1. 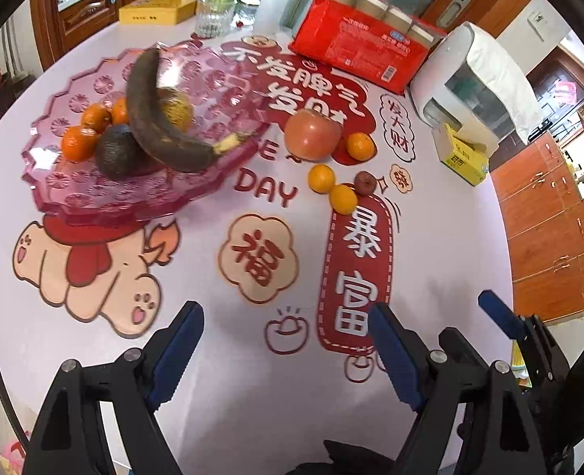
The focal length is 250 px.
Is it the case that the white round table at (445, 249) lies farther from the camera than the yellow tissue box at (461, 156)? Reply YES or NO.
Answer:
NO
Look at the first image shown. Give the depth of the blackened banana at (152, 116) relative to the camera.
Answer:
Around 0.174m.
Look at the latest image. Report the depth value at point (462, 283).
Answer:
Around 0.339m.
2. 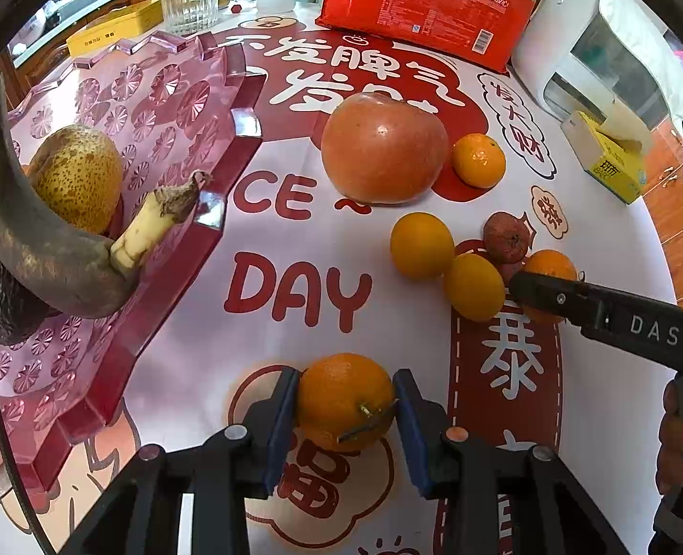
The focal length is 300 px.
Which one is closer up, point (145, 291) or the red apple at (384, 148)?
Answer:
Point (145, 291) is nearer.
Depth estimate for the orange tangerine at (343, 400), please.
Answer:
About 0.096m.
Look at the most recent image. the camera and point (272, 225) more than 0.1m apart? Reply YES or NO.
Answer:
YES
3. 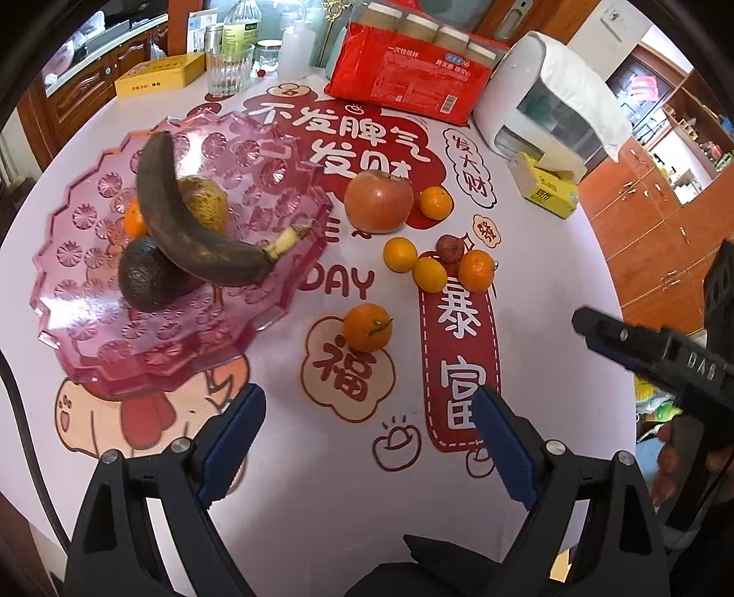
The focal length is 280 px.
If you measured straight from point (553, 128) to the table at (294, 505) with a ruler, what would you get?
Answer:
Estimated: 0.696m.
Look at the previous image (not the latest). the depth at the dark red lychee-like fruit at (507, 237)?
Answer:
I'd say 0.155m.
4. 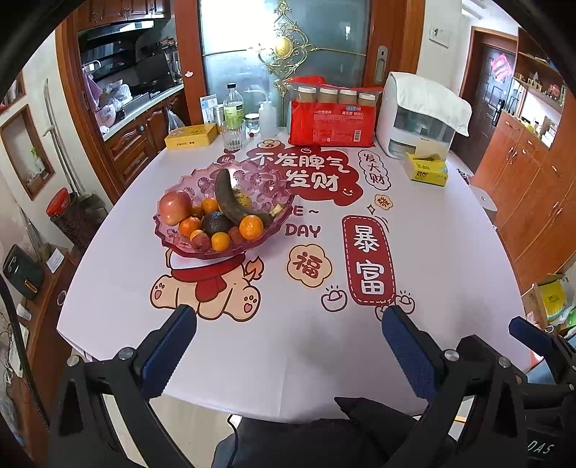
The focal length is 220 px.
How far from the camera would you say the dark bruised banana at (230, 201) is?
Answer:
0.378m from the camera.
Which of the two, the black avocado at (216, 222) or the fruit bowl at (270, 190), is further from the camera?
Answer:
The fruit bowl lies farther out.
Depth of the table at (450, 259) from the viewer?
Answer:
0.401m.
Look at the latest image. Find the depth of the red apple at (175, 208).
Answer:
The red apple at (175, 208) sits about 0.360m away.
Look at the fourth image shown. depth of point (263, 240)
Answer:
0.343m, roughly.
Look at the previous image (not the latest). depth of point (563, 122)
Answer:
The camera is 0.358m from point (563, 122).
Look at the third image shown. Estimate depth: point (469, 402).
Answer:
0.251m, roughly.
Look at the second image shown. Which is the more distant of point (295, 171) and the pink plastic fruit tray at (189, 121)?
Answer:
Point (295, 171) is deeper.
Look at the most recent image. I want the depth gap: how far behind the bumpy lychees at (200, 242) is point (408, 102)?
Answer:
About 0.122m.
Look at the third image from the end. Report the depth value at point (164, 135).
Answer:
Somewhere near 0.136m.
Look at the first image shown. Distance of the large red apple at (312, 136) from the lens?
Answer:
Maybe 0.270m.
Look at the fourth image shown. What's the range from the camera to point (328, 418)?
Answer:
0.236m, roughly.
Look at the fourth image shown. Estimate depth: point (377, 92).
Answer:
Around 0.550m.
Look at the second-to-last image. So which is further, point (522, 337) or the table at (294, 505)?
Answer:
Probably point (522, 337).
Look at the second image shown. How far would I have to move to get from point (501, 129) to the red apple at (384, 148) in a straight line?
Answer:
It's about 0.211m.
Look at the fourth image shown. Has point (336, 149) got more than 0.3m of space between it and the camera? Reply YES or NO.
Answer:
YES
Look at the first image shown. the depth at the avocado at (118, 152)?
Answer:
About 0.176m from the camera.
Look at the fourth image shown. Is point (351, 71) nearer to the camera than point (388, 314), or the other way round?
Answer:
Pretty sure it's point (388, 314).
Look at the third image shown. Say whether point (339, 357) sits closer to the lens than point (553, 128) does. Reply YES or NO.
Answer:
YES
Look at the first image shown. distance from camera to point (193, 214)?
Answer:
Somewhere near 0.235m.
